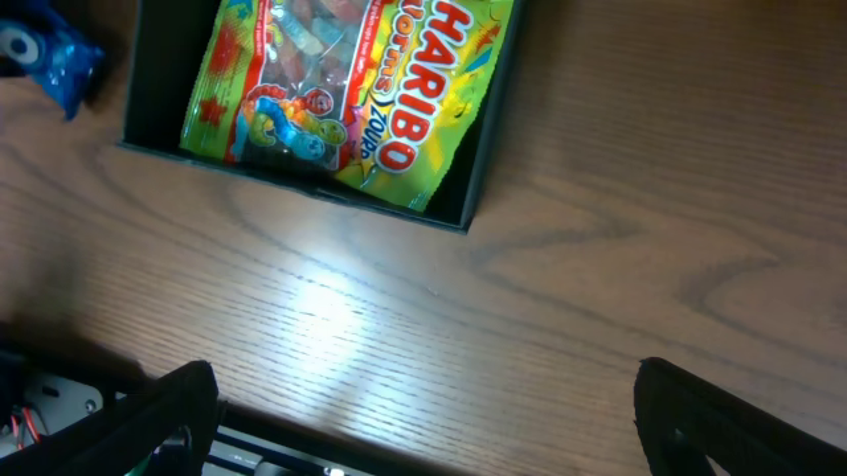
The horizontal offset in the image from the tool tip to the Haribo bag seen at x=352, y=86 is 43 millimeters left.
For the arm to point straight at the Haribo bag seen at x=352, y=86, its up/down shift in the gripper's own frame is 45 millimeters up.
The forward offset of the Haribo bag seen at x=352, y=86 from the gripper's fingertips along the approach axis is 212 millimeters.
